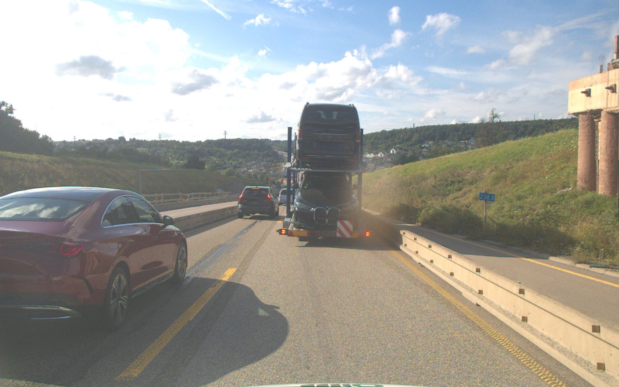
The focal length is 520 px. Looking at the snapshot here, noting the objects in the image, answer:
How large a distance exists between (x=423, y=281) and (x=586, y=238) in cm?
602

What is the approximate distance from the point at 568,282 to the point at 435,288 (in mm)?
2529

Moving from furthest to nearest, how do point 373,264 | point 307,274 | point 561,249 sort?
1. point 561,249
2. point 373,264
3. point 307,274

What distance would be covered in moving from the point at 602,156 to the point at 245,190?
15632 mm

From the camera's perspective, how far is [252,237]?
652 inches

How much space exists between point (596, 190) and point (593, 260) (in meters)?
10.5

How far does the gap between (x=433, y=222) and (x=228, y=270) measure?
13.3m

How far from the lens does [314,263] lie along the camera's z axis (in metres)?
10.9

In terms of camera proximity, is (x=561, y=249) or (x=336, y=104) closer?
(x=561, y=249)

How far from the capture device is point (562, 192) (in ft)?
68.9

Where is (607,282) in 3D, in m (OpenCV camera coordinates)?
(4.96, 1.50, 8.81)

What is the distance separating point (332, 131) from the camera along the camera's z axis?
14.4 metres

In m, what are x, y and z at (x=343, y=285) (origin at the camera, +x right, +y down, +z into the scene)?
(0.47, 1.47, 8.46)

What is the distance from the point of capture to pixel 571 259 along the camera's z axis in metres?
11.3

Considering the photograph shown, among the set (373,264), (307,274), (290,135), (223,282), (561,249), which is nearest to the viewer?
(223,282)

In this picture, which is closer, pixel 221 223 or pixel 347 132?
pixel 347 132

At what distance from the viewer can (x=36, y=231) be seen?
174 inches

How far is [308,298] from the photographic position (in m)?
7.38

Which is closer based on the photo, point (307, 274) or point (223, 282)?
point (223, 282)

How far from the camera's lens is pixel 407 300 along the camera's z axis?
7.17 meters

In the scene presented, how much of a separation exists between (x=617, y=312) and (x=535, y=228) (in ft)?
26.4

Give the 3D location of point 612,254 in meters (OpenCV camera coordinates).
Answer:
(7.05, 1.44, 12.30)

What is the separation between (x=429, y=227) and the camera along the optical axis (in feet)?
70.1
